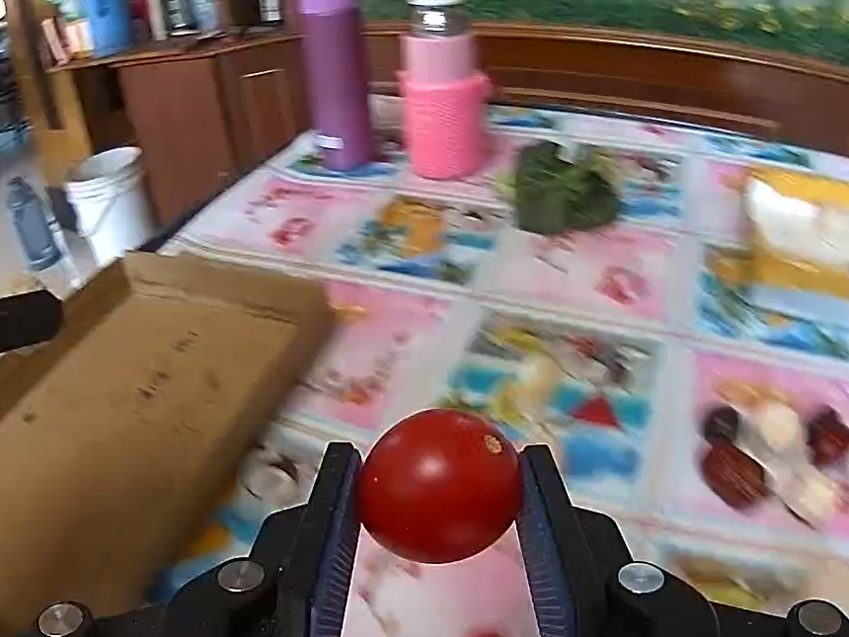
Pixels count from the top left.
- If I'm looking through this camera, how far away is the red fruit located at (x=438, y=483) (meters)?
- 0.098 meters
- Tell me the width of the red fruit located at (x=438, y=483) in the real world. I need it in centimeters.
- 2.9 centimeters
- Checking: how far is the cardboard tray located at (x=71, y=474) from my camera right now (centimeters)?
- 31.2 centimeters
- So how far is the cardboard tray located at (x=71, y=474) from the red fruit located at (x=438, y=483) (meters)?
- 0.317 meters
